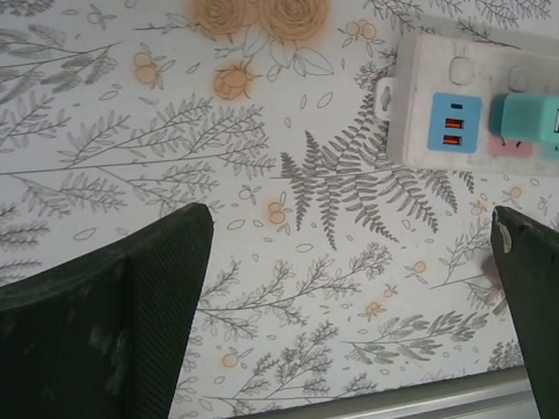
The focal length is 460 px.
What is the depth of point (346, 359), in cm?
30.5
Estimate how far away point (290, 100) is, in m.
0.270
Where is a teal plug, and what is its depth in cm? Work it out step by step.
Position in the image: (527, 117)
Edges: (543, 143), (548, 95)
Size in pixels = sqrt((548 - 543)**2 + (143 - 95)**2) = 48 px
Physical size ~ 2.5 cm
Distance from the camera = focal length * physical size / size in pixels = 460 * 2.5 / 48 = 24.0 cm
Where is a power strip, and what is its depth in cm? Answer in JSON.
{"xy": [438, 69], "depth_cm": 26.3}
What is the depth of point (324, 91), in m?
0.275
